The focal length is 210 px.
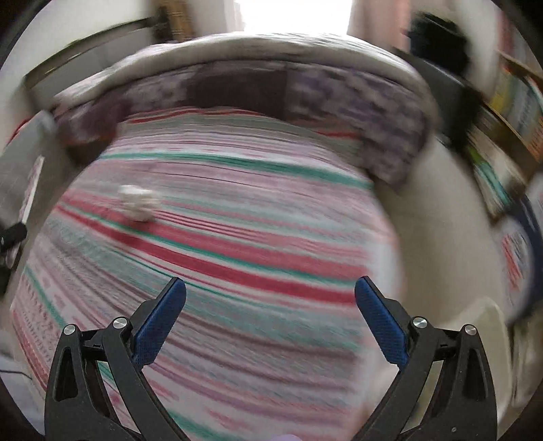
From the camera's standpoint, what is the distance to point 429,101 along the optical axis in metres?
0.340

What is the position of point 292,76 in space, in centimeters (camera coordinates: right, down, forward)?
(4.2, -29.2, 34.4)

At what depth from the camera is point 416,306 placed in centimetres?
39.4

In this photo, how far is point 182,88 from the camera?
40.4cm

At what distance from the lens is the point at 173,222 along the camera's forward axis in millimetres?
239

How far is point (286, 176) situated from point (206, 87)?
1.064 feet

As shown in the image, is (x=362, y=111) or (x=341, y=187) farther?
(x=362, y=111)

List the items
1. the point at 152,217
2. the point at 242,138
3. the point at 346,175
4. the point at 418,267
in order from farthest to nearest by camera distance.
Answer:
the point at 418,267 > the point at 242,138 > the point at 346,175 > the point at 152,217

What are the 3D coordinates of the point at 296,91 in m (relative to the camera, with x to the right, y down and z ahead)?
(0.048, -0.257, 0.354)

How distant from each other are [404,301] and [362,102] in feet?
1.479

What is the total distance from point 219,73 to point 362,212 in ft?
1.375

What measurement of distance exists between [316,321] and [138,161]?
36.9cm

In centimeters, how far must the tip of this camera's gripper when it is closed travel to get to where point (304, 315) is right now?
6.8

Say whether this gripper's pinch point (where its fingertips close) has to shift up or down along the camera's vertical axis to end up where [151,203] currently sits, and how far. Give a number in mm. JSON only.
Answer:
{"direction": "up", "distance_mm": 60}

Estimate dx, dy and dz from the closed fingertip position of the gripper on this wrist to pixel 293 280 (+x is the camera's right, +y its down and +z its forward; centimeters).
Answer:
(1.9, 1.8, 6.2)

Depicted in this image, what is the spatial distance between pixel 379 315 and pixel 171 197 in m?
0.270

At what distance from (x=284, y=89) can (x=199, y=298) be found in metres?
0.391

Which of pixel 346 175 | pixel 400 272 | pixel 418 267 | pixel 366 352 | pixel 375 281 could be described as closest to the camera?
pixel 366 352

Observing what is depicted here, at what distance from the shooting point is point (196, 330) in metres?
0.167

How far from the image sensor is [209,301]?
0.183 m

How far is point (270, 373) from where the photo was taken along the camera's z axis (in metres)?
0.143

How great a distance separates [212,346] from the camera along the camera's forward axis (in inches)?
6.24

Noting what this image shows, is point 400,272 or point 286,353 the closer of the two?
point 286,353

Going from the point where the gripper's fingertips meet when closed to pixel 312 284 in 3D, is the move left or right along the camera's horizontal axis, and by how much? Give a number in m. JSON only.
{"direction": "right", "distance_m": 0.037}

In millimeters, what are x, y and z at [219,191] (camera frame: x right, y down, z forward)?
(-67, -39, 260)

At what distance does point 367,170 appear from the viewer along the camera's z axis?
372 millimetres

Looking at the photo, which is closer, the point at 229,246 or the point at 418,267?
the point at 229,246
